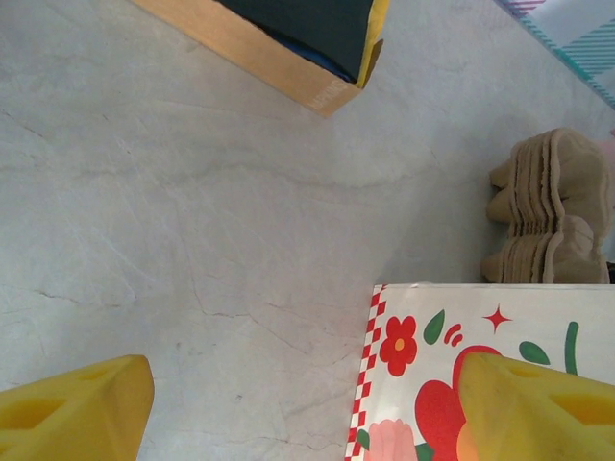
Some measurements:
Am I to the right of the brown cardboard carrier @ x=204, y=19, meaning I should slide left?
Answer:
yes
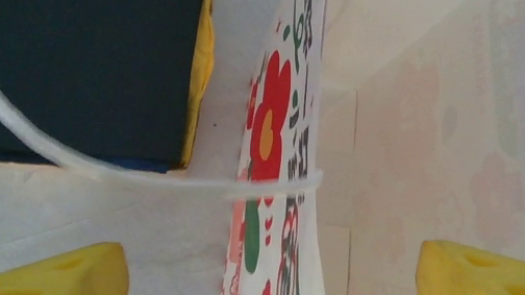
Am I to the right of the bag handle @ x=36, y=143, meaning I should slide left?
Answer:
yes
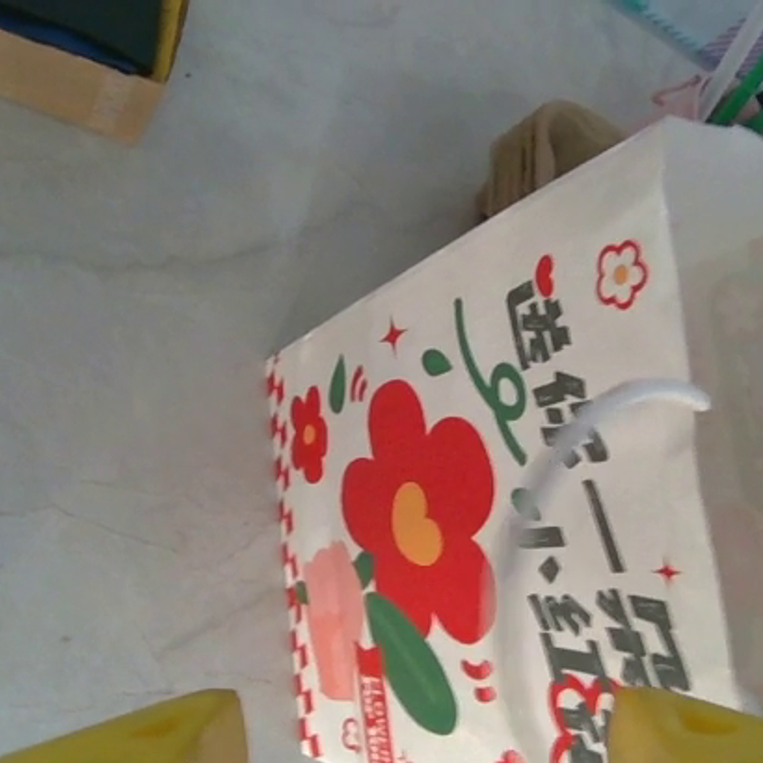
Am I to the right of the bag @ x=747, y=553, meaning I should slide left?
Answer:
no
